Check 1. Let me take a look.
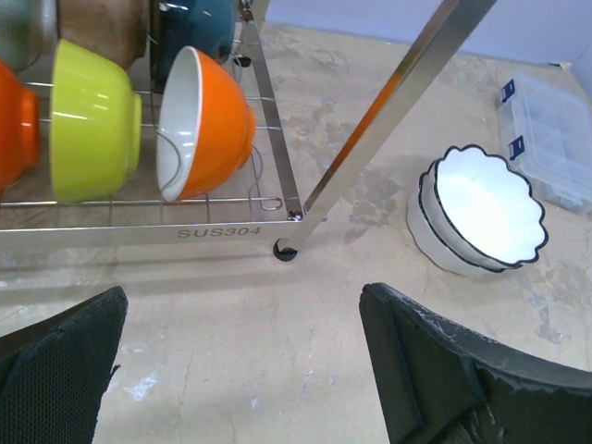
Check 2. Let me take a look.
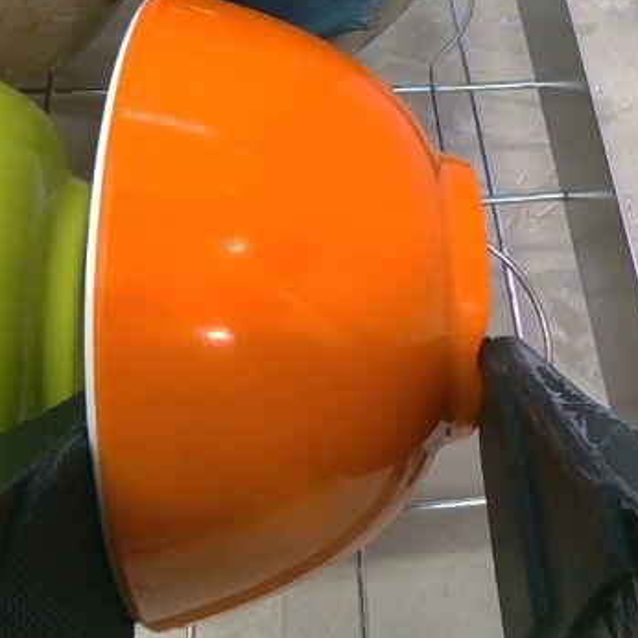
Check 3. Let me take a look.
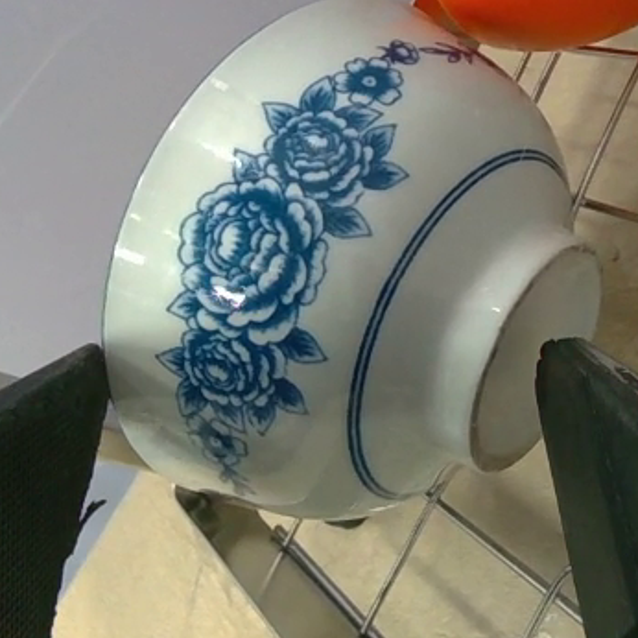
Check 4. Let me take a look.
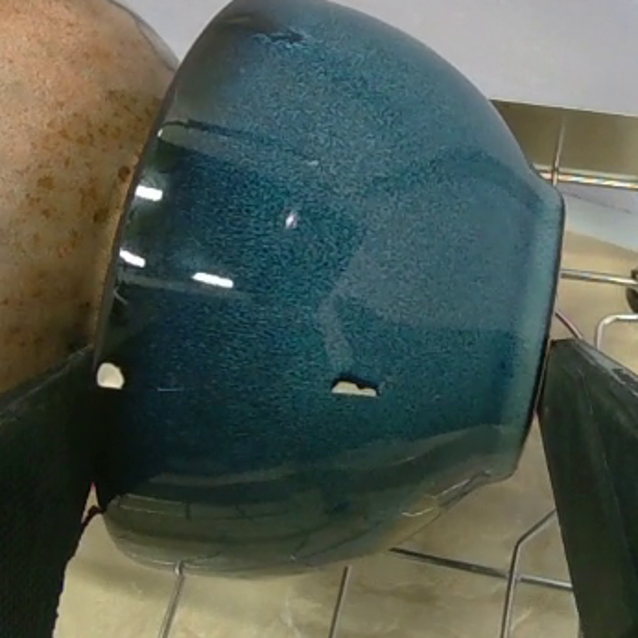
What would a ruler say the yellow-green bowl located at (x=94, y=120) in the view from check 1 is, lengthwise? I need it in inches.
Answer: ~3.8 inches
